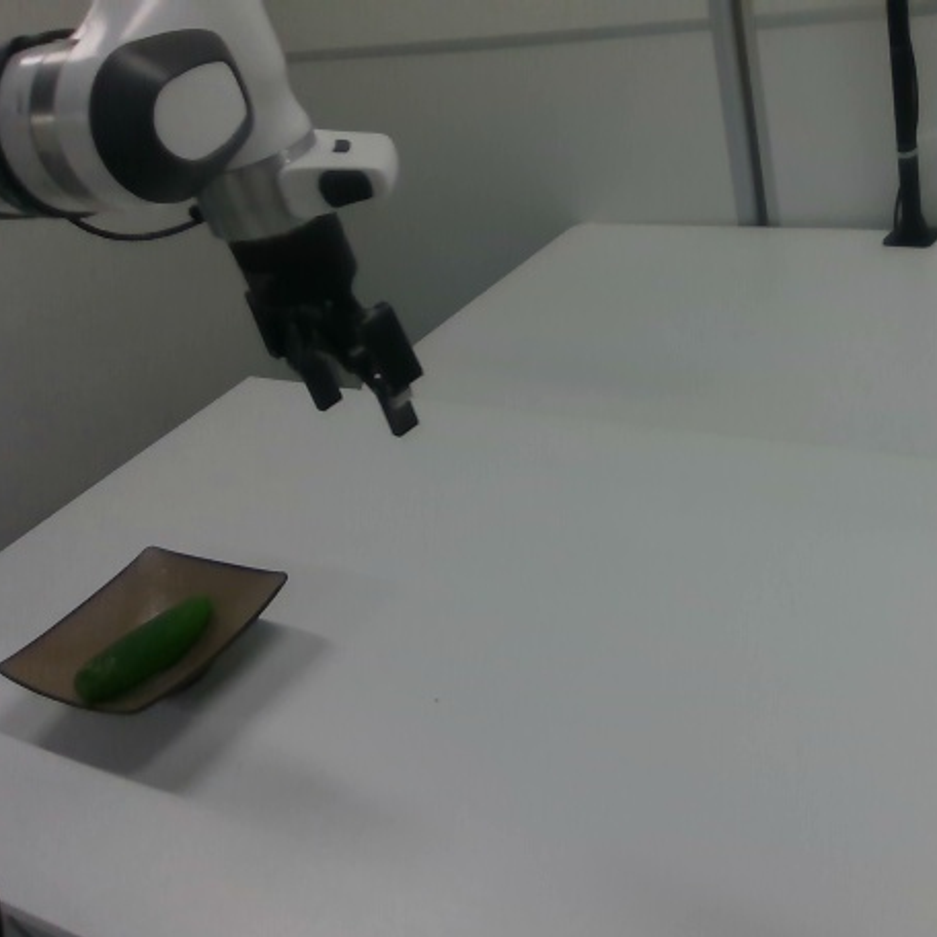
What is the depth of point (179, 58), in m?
0.697
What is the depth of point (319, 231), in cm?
82.9
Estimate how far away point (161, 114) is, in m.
0.683
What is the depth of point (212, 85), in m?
0.711
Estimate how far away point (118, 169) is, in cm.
68.3
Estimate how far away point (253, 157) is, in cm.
77.8
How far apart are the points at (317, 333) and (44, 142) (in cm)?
22.4
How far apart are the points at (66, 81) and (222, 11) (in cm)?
10.7
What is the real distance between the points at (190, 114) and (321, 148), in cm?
12.0
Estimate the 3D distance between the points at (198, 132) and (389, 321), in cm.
18.7
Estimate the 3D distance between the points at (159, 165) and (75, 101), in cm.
5.2
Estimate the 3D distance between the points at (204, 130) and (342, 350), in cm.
19.8
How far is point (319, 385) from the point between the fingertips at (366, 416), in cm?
4.8
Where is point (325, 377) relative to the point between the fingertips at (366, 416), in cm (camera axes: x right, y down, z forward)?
-3.5, -3.1, 1.6
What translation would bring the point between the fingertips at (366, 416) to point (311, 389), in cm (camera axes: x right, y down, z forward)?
-4.4, -2.1, 0.9
